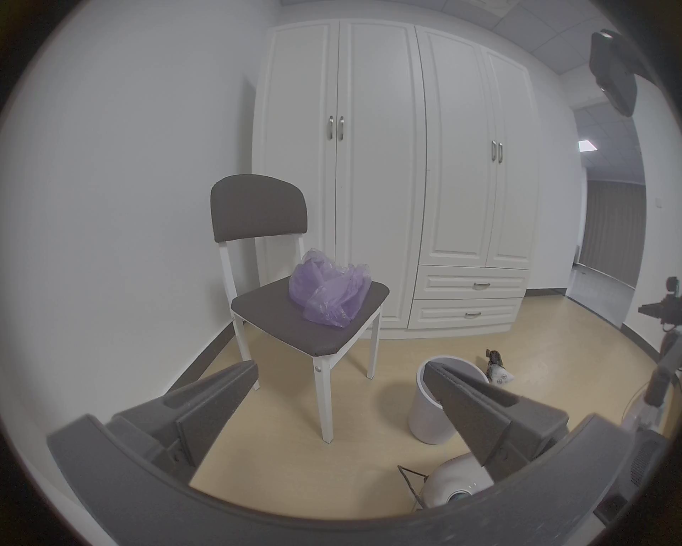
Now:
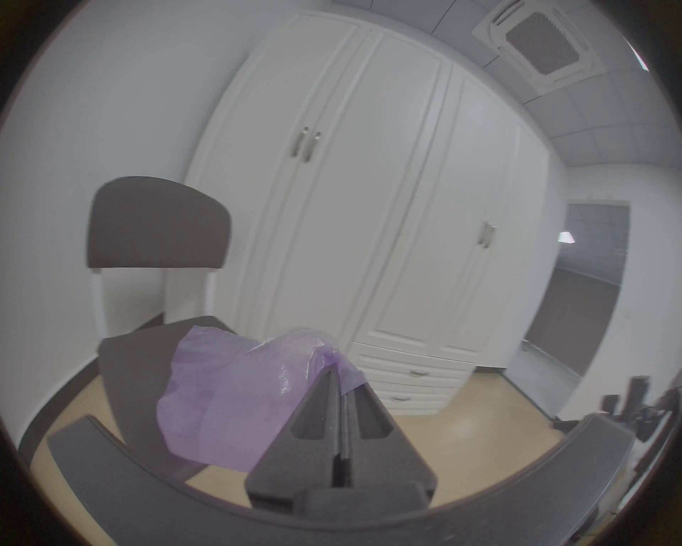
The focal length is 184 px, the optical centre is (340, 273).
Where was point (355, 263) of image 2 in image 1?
[402, 201]
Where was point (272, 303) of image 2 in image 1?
[349, 250]
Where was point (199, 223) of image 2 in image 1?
[285, 200]
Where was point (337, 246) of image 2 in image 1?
[385, 192]
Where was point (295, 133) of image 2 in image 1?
[324, 122]
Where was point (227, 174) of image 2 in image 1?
[285, 167]
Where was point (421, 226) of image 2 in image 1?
[441, 158]
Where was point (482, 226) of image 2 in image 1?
[491, 146]
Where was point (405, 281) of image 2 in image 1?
[444, 204]
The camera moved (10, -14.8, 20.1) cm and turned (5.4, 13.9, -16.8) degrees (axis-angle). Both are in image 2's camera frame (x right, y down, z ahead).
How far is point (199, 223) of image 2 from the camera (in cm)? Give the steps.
In image 1: (285, 200)
Lens distortion: too large to triangulate
Estimated depth: about 40.3 cm
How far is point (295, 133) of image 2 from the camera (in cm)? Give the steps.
In image 1: (324, 122)
Lens distortion: too large to triangulate
Estimated depth: about 50.8 cm
